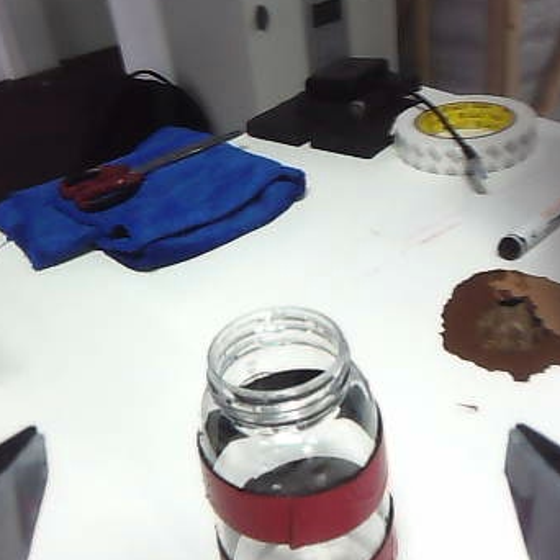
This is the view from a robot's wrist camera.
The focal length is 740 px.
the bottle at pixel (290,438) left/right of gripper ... right
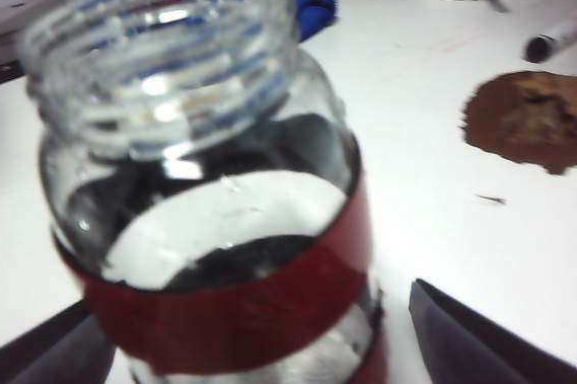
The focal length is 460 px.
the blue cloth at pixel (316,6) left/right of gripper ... right
